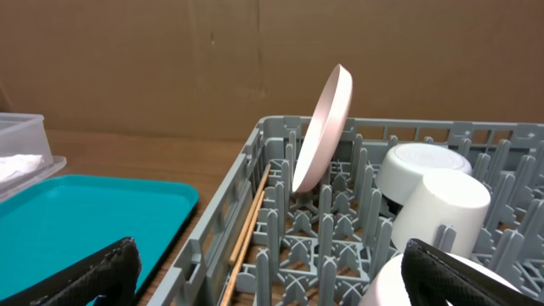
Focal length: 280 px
the grey rack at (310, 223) forward offset from fingertips along the gripper's axis (millimetres): 210
the teal tray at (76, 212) range from camera (millimetres): 422
the teal tray lateral offset from the gripper axis (millimetres): left by 299
side offset from the fingertips to the grey rack (millimetres): right by 51
